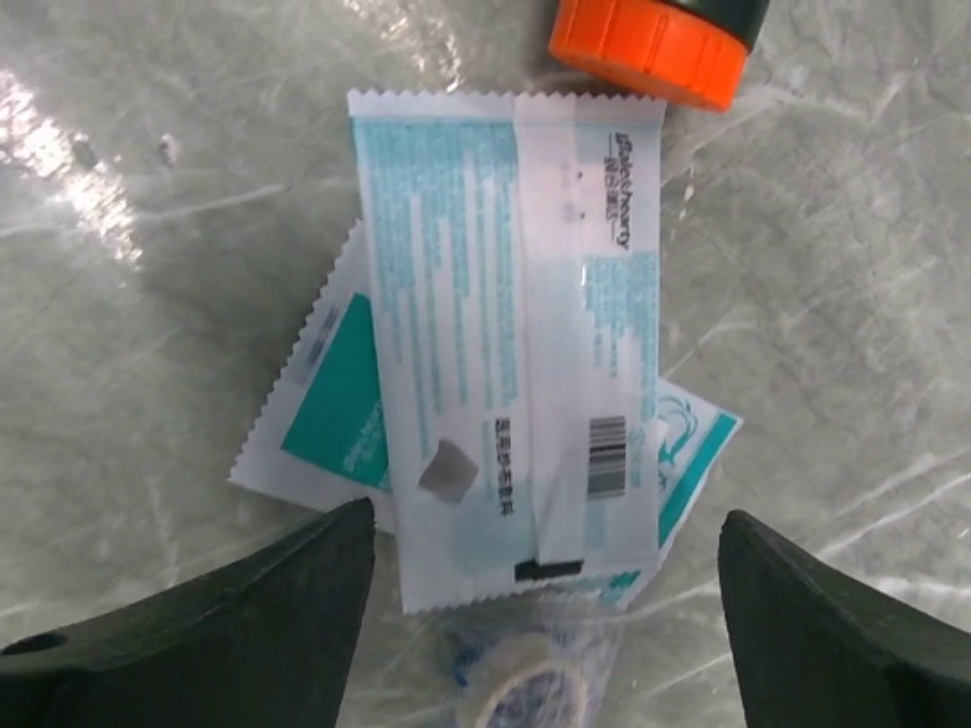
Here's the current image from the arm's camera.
### Compute the real length of the white packet located at (516, 279). Measure in inches. Return JSON.
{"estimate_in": 4.1}

### So how far is the small white roll located at (522, 710) from the white packet located at (516, 279)? Measure in inches. Return JSON.
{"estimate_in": 4.2}

### To grasp the white packet located at (516, 279), what opening width is needed? Measure in inches. Return JSON.
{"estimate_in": 2.3}

